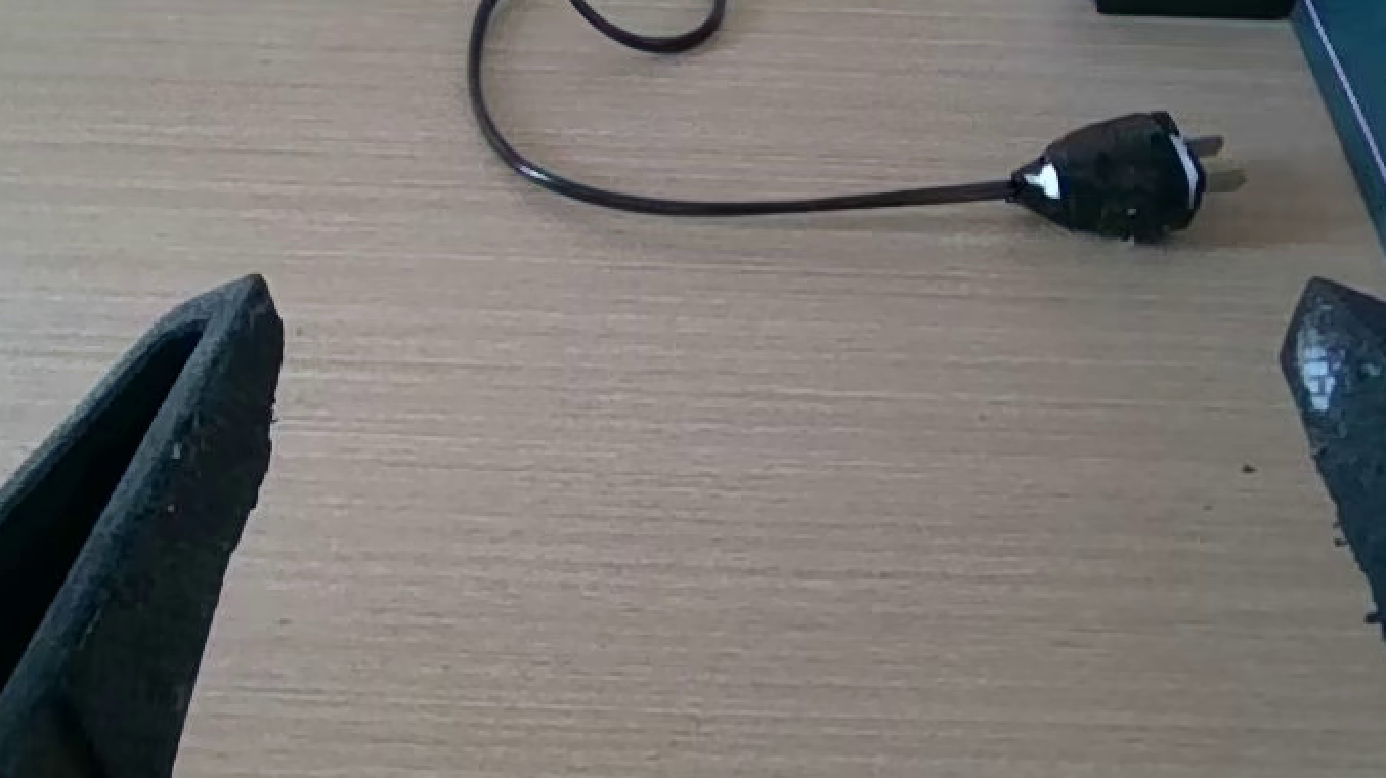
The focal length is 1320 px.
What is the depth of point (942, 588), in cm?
28.8
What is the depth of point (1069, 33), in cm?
41.1
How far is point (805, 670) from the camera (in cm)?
27.4
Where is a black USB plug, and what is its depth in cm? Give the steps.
Pixel: (1116, 185)
Endpoints: (1095, 123), (1153, 240)
Apparent size = sqrt((1153 - 1095)^2 + (240 - 123)^2) = 131 px
Real size ≈ 3.5 cm
Distance from the camera = focal length * real size / apparent size = 1320 * 3.5 / 131 = 35.3 cm
